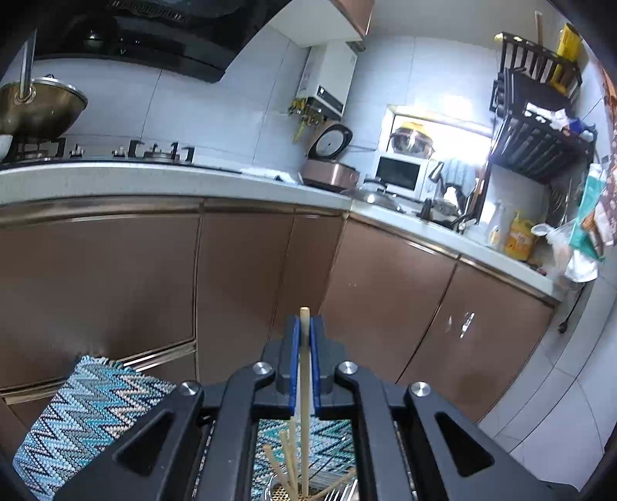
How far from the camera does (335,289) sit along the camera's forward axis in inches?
37.49

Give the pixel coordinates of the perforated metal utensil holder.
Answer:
(282, 495)

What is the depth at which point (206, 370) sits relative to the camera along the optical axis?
1.879 ft

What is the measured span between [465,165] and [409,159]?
1.210 feet

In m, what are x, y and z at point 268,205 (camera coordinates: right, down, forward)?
(-0.089, -0.129, 0.551)

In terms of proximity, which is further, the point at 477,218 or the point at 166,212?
the point at 477,218

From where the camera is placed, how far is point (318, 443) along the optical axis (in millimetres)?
286

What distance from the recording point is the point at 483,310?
2.033 feet

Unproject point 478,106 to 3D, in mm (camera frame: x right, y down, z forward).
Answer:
(1030, -912, 893)

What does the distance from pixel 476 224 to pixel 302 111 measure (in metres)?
1.142

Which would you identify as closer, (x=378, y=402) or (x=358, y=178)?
(x=378, y=402)

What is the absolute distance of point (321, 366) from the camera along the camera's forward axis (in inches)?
3.14

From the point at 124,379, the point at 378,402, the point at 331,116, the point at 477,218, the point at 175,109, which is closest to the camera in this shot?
the point at 378,402

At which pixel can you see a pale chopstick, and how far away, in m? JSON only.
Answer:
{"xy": [305, 405], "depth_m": 0.117}

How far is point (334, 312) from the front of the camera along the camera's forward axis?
968 millimetres

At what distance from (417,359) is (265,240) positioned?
2.307 ft

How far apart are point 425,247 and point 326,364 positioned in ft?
2.505

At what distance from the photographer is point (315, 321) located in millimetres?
117

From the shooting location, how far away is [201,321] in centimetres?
50.9
